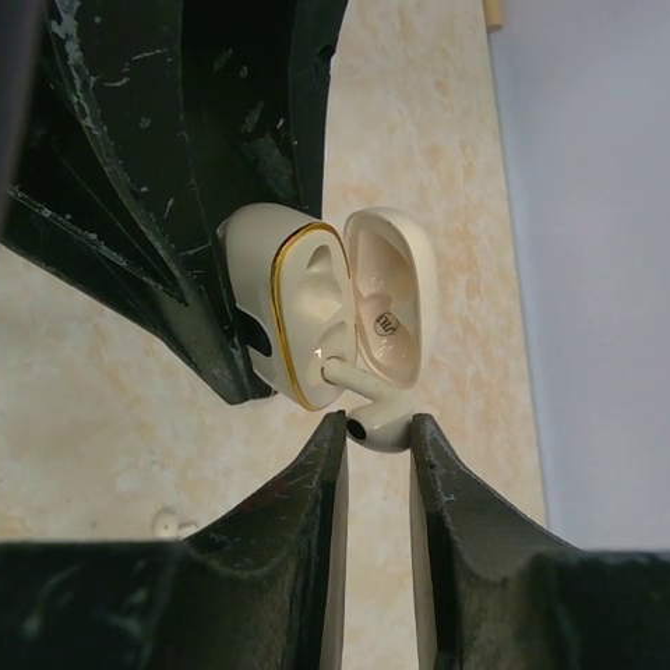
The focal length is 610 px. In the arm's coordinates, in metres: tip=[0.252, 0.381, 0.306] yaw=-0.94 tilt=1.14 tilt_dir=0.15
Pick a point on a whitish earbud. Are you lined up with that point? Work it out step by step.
Whitish earbud: at (378, 422)
Where the gripper would land if lowered vertically: (34, 397)
Error right in the picture: about -0.007 m (as if seen from straight overhead; perspective puts the point's pixel right of the landing spot)
Error up in the picture: about 0.000 m
Picture right, in the arm's axes = (cos(yaw), sin(yaw)) = (cos(-0.94), sin(-0.94)) = (0.590, -0.808)
Picture up, in the arm's axes = (-sin(yaw), cos(yaw)) = (0.808, 0.590)
Move = error right * picture right + error up * picture up = -0.007 * (0.590, -0.808) + 0.000 * (0.808, 0.590) = (-0.004, 0.006) m
Target = tip + move = (0.252, 0.381) + (-0.004, 0.006) = (0.248, 0.387) m
Distance to move = sqrt((-0.004)^2 + 0.006^2) = 0.007 m
Lined up (within 0.02 m)? 0.007 < 0.02, so yes
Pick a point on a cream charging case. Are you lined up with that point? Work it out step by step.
Cream charging case: at (338, 293)
Where the gripper would land if lowered vertically: (34, 397)
Error right in the picture: about -0.013 m (as if seen from straight overhead; perspective puts the point's pixel right of the landing spot)
Error up in the picture: about 0.030 m
Picture right, in the arm's axes = (cos(yaw), sin(yaw)) = (cos(-0.94), sin(-0.94)) = (0.590, -0.808)
Picture up, in the arm's axes = (-sin(yaw), cos(yaw)) = (0.808, 0.590)
Move = error right * picture right + error up * picture up = -0.013 * (0.590, -0.808) + 0.030 * (0.808, 0.590) = (0.017, 0.028) m
Target = tip + move = (0.252, 0.381) + (0.017, 0.028) = (0.269, 0.409) m
Distance to move = sqrt(0.017^2 + 0.028^2) = 0.033 m
Lined up (within 0.02 m)? 0.033 >= 0.02, so no
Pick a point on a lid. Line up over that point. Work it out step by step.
Lid: at (387, 243)
Where the gripper would land if lowered vertically: (34, 397)
Error right in the picture: about -0.009 m (as if seen from straight overhead; perspective puts the point's pixel right of the landing spot)
Error up in the picture: about 0.041 m
Picture right, in the arm's axes = (cos(yaw), sin(yaw)) = (cos(-0.94), sin(-0.94)) = (0.590, -0.808)
Picture up, in the arm's axes = (-sin(yaw), cos(yaw)) = (0.808, 0.590)
Move = error right * picture right + error up * picture up = -0.009 * (0.590, -0.808) + 0.041 * (0.808, 0.590) = (0.028, 0.031) m
Target = tip + move = (0.252, 0.381) + (0.028, 0.031) = (0.280, 0.412) m
Distance to move = sqrt(0.028^2 + 0.031^2) = 0.042 m
Lined up before moving (within 0.02 m)? 0.042 >= 0.02, so no
